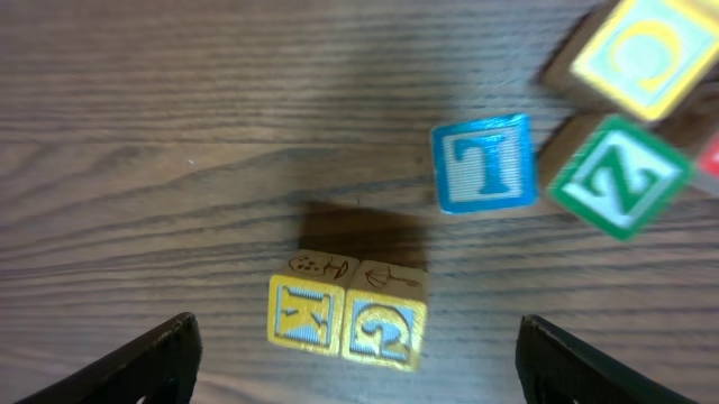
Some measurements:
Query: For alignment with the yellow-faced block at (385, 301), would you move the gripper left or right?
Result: right
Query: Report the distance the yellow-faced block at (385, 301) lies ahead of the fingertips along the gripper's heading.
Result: 1.3 inches
